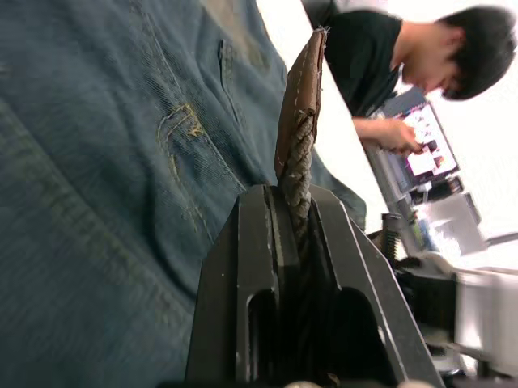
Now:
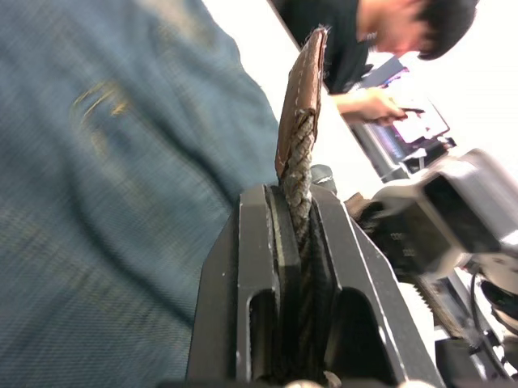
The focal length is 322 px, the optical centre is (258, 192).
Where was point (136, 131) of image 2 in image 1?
[206, 155]
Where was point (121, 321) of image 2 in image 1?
[182, 339]
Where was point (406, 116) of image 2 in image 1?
[422, 151]
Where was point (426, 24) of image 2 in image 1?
[456, 67]
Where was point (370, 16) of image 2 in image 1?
[405, 48]
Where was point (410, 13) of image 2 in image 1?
[445, 53]
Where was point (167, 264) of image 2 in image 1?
hidden
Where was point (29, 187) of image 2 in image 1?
[122, 205]
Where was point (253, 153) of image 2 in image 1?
hidden
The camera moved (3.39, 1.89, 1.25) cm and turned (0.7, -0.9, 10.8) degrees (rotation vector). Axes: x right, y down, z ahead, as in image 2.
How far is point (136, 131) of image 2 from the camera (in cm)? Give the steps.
In image 1: (206, 155)
Lens distortion: small
With the camera's turn undone = (206, 155) rotated by (-0.7, 0.9, -10.8) degrees = (206, 169)
Shift in x = 206 - 136 = 70 px
Pixels from centre = 206 - 258 = -52 px
Depth = (focal length * move right - pixels from centre * move ahead) / shift = (322 * 3.39 - (-52) * 1.25) / 70 = (1091.58 - (-65)) / 70 = 1156.58 / 70 = 16.5 cm
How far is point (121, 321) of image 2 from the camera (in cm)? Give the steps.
In image 1: (182, 339)
Lens distortion: small
With the camera's turn undone = (182, 339) rotated by (-0.7, 0.9, -10.8) degrees = (216, 355)
Shift in x = 216 - 121 = 95 px
Pixels from centre = 216 - 258 = -42 px
Depth = (focal length * move right - pixels from centre * move ahead) / shift = (322 * 3.39 - (-42) * 1.25) / 95 = (1091.58 - (-52.5)) / 95 = 1144.08 / 95 = 12.0 cm
